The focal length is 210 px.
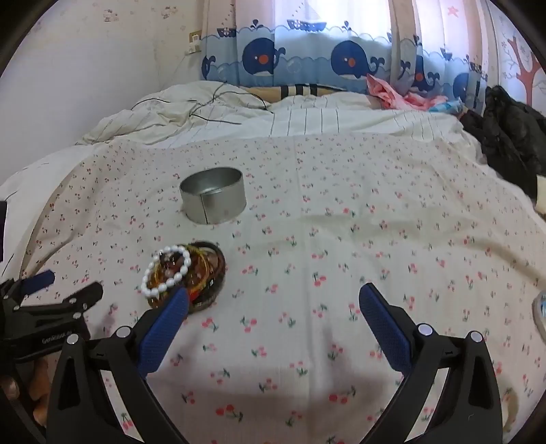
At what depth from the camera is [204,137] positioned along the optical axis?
24.85 inches

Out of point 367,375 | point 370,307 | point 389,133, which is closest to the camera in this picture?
point 370,307

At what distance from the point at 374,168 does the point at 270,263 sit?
0.976 ft

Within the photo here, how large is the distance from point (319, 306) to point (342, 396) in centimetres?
8.5

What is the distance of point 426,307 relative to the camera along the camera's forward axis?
0.157 m

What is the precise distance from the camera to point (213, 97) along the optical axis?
875mm

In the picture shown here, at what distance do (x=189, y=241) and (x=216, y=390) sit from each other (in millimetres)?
194

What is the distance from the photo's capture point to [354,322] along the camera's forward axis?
0.520 feet

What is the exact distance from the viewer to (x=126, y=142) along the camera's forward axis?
1.785 feet

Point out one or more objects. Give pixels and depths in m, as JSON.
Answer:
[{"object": "rumpled striped duvet", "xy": [307, 116], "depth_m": 0.650}]

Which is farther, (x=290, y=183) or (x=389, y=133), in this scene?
(x=389, y=133)

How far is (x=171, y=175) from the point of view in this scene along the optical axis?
0.410 meters

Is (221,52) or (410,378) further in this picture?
(221,52)

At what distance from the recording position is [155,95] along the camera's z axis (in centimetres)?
74.1

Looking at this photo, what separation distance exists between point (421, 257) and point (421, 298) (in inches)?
2.58

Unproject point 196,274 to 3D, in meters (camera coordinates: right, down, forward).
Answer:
(-0.080, 0.046, 0.202)

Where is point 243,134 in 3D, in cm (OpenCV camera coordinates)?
(-10.0, -30.6, 62.4)

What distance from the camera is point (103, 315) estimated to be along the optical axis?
0.528 feet
